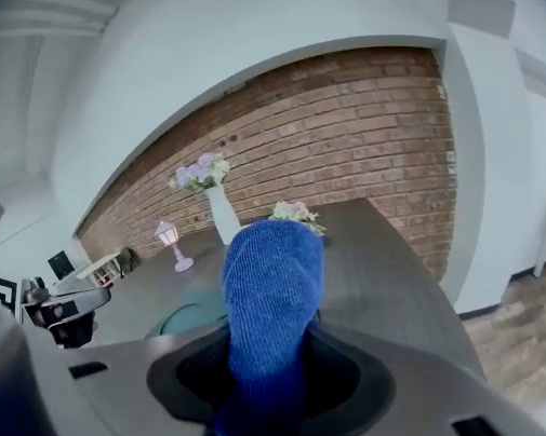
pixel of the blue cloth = (271, 288)
